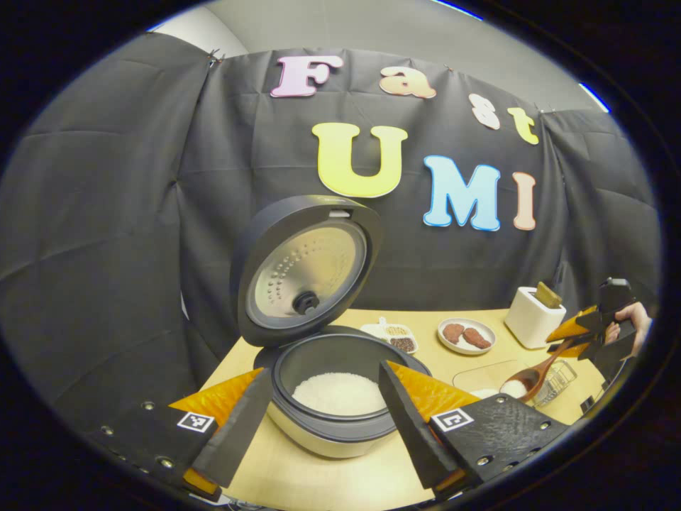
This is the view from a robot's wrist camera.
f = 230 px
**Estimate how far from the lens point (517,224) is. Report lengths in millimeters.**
834 mm

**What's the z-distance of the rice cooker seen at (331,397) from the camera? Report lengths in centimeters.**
34.1 cm

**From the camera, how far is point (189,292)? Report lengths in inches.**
31.6 in

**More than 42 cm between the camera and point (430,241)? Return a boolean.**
True

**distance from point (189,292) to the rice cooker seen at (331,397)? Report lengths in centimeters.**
79.3 cm

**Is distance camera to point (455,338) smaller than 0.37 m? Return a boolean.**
False

